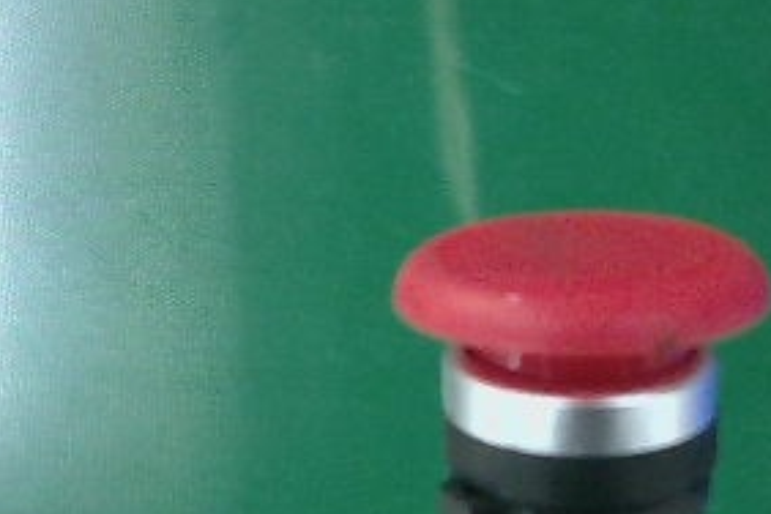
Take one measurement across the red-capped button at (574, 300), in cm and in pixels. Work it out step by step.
Actual span ≈ 4.1 cm
Edge pixels: (395, 300), (769, 300)
Span in pixels = 769 - 395 = 374 px
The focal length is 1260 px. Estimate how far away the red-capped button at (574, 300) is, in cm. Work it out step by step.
Distance from the camera = focal length * actual span / span in pixels = 1260 * 4.1 / 374 = 13.8 cm
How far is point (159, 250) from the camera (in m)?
0.280
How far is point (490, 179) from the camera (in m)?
0.271
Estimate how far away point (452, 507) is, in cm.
13.9
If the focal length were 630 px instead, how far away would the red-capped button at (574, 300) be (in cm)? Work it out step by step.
Distance from the camera = focal length * actual span / span in pixels = 630 * 4.1 / 374 = 6.9 cm
